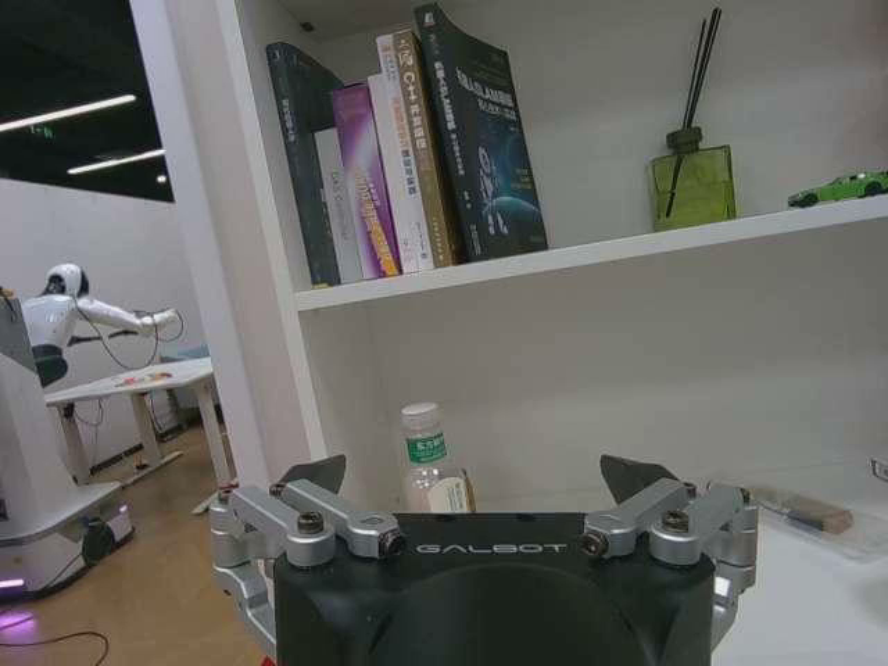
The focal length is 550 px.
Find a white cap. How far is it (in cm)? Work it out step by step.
Pixel: (421, 415)
Endpoints: (401, 416), (439, 416)
Span in the image = 439 - 401 = 38 px
Physical span ≈ 4.2 cm
Depth = focal length × physical span / span in the image = 550 × 4.2 / 38 = 60.8 cm
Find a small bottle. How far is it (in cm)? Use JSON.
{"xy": [436, 484], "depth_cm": 57.4}
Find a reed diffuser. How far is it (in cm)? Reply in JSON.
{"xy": [691, 179], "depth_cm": 66.8}
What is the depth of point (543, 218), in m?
0.728
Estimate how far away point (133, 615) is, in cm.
208.6
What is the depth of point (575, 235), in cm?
72.7
